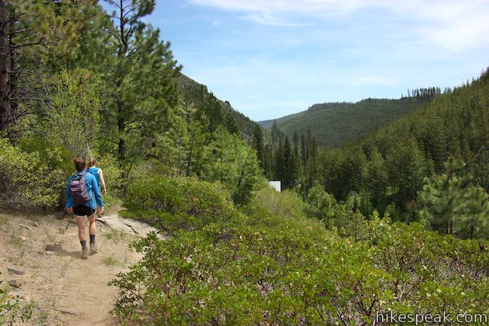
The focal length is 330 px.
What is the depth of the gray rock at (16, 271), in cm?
519.5
